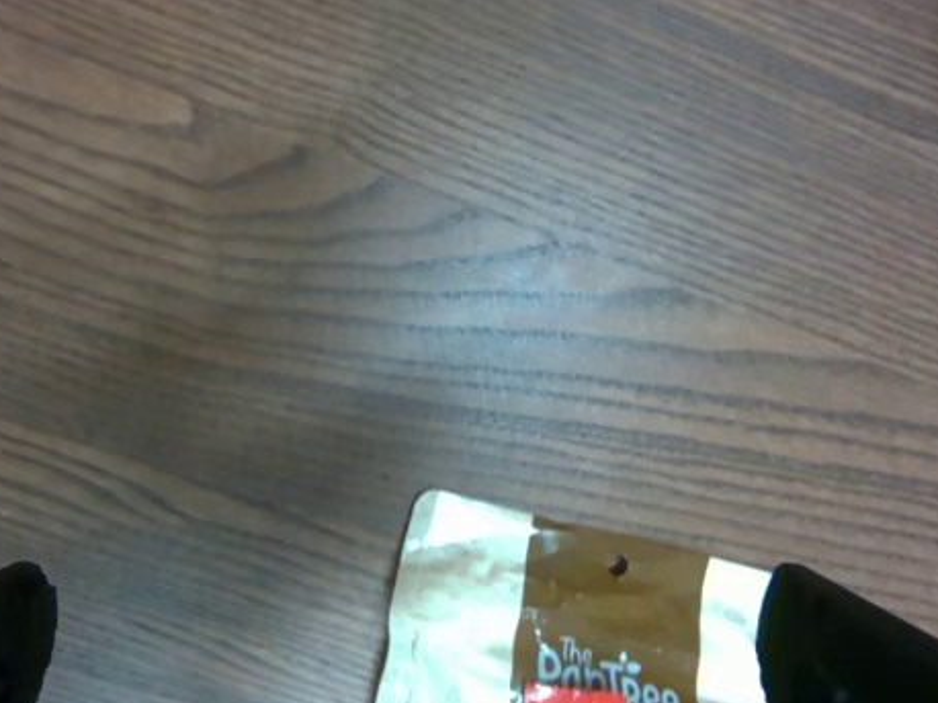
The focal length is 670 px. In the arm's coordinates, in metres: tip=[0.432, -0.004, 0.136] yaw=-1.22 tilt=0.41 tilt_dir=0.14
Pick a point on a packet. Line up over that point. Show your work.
Packet: at (539, 601)
Going straight down, the gripper lands at: (359, 436)
Offset right in the picture ≈ 0.067 m
Offset up in the picture ≈ -0.062 m
Picture right, in the arm's axes = (cos(yaw), sin(yaw)) = (cos(-1.22), sin(-1.22)) = (0.344, -0.939)
Picture up, in the arm's axes = (-sin(yaw), cos(yaw)) = (0.939, 0.344)
Move = offset right · picture right + offset up · picture up = 0.067 · (0.344, -0.939) + (-0.062) · (0.939, 0.344) = (-0.035, -0.084) m
Target = tip + move = (0.432, -0.004) + (-0.035, -0.084) = (0.397, -0.088) m
Distance to move = √((-0.035)² + (-0.084)²) = 0.091 m
Lined up to begin with (within 0.02 m)? 0.091 ≥ 0.02, so no
